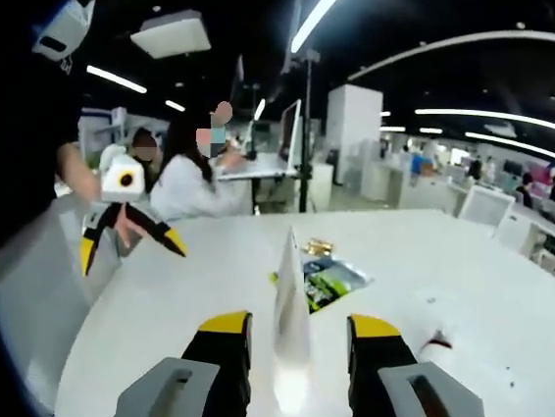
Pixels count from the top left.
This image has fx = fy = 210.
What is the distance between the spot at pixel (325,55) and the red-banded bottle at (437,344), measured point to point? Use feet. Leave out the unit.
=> 14.2
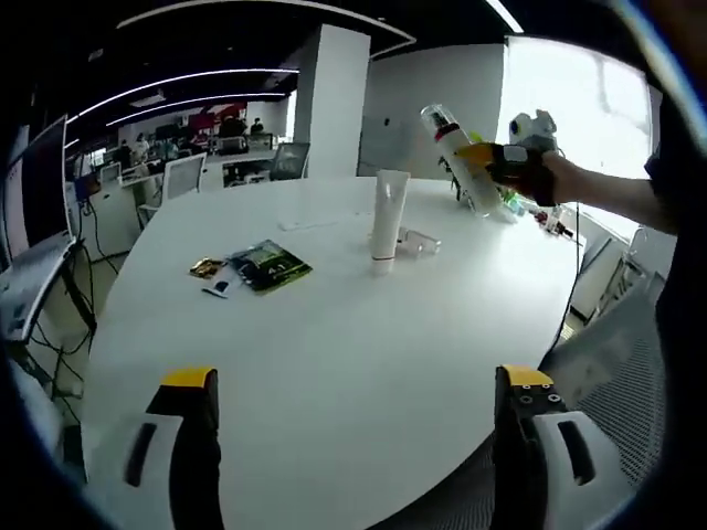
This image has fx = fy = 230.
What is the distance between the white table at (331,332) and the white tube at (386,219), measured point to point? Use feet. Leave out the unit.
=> 0.7
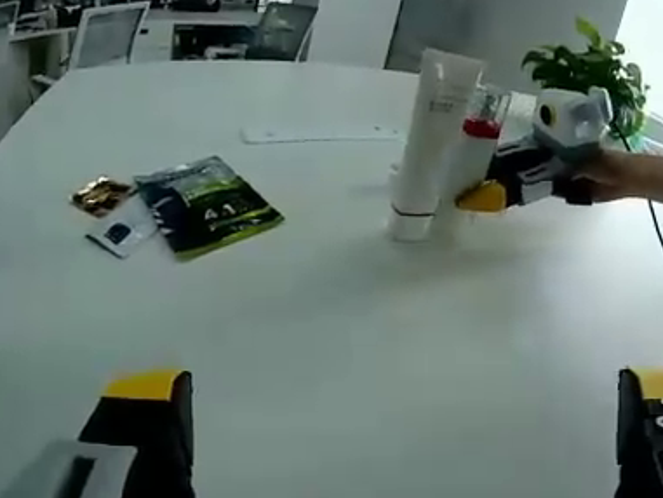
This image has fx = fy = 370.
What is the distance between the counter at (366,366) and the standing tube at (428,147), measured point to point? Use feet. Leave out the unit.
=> 0.6
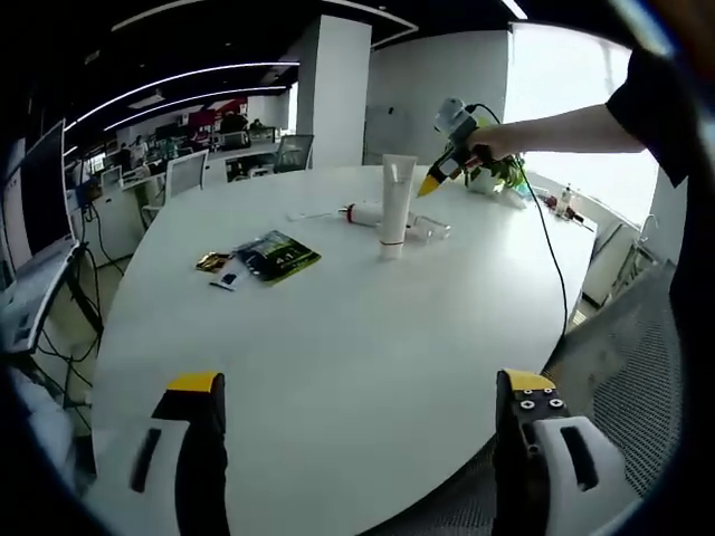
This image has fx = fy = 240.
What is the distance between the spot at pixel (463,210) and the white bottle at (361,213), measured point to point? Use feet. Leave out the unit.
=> 1.3
